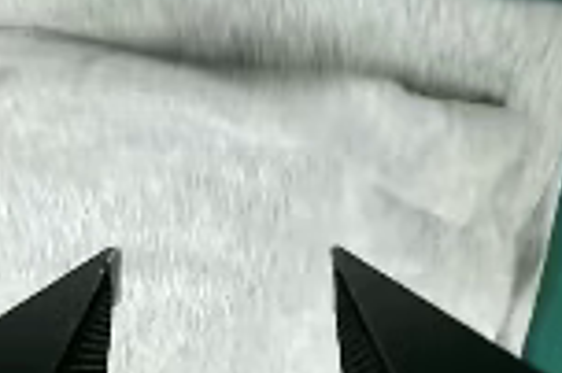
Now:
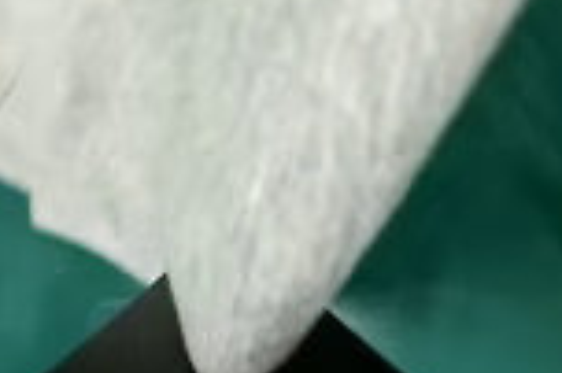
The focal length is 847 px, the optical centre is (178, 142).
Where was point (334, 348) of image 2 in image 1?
on the gripper
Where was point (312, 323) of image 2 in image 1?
on the gripper
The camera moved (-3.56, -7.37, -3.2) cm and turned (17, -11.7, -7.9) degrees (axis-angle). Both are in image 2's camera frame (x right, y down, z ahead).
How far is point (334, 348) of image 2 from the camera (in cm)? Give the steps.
Same point in image 1: it moves with the camera, so can't triangulate
Depth ≈ 11.8 cm
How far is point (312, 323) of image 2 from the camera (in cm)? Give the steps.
Same point in image 1: it moves with the camera, so can't triangulate
Depth ≈ 12.8 cm
